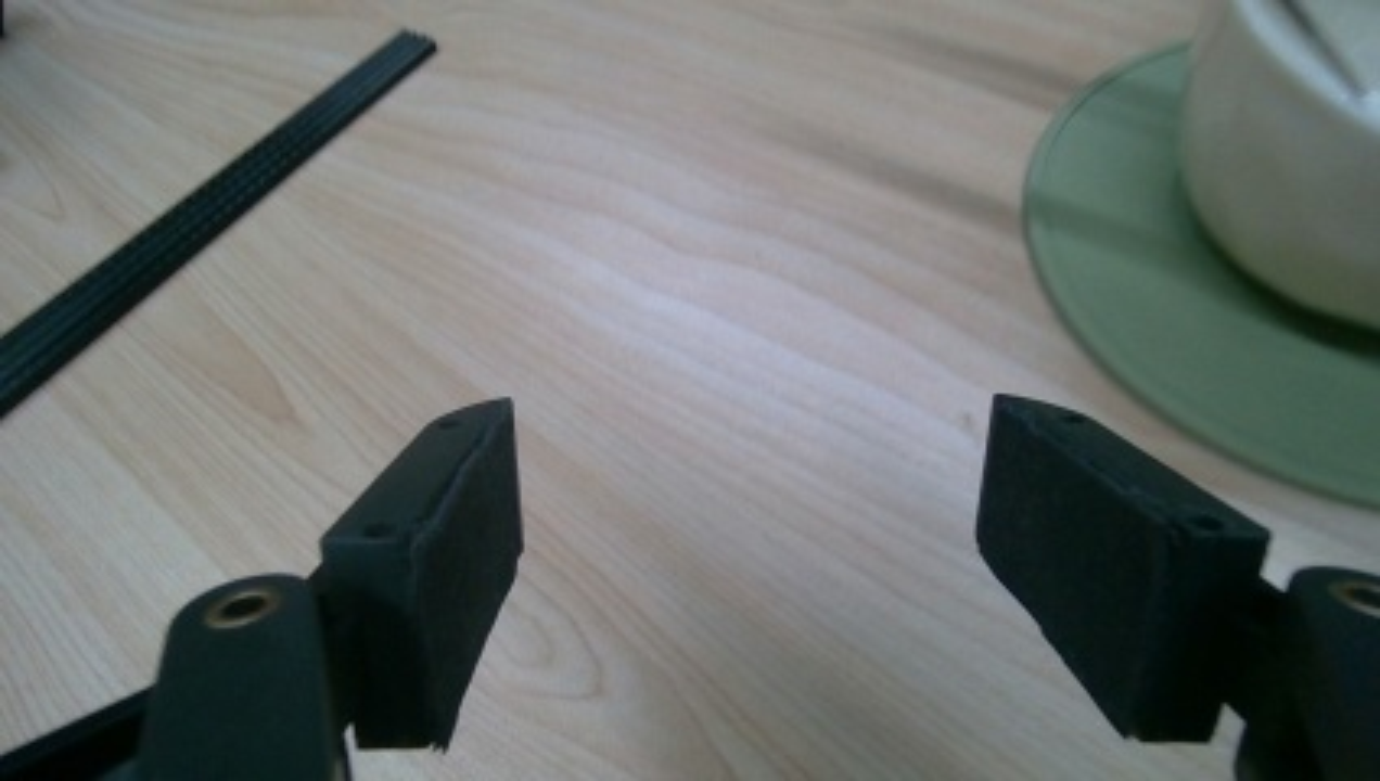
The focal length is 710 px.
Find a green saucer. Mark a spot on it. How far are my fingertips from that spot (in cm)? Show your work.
Where the fingertips would meet: pixel (744, 431), depth ≈ 11.2 cm
Green saucer: pixel (1257, 372), depth ≈ 17.1 cm
Ahead = object depth − fingertip depth = 17.1 − 11.2 = 5.9 cm
Right of the fingertips ≈ 12.9 cm
Down from the fingertips ≈ -1.1 cm
Straight-line distance = √(ahead² + right² + down²) = √(5.9² + 12.9² + (-1.1)²) = 14.2 cm
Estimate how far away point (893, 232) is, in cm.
20.7
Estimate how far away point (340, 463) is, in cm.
19.2
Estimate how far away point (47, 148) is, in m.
0.273
